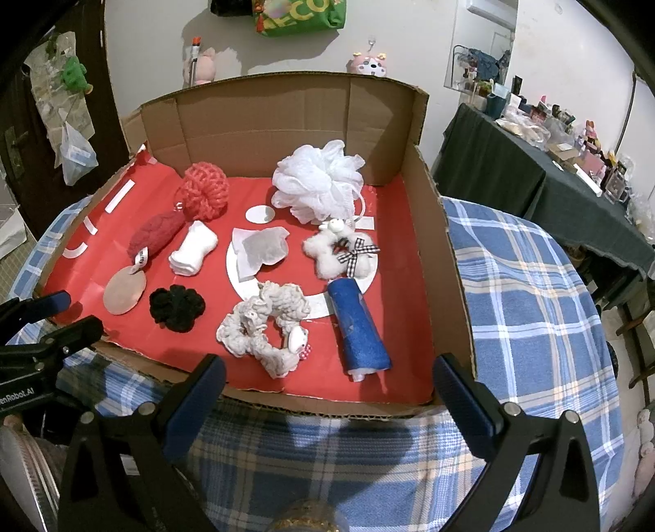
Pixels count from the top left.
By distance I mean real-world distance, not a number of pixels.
point (416,88) → point (376,230) length ... 15.8 cm
point (231,259) z distance from camera ... 21.4 cm
point (213,422) distance to camera ... 13.4 cm
est. distance point (207,363) to point (213,422) ... 7.9 cm
